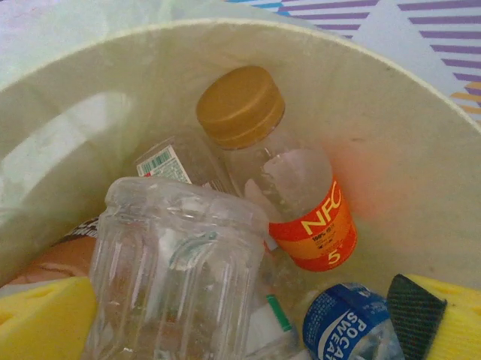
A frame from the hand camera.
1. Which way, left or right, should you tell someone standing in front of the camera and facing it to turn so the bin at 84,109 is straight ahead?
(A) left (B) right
(B) right
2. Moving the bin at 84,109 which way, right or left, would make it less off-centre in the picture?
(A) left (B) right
(B) right
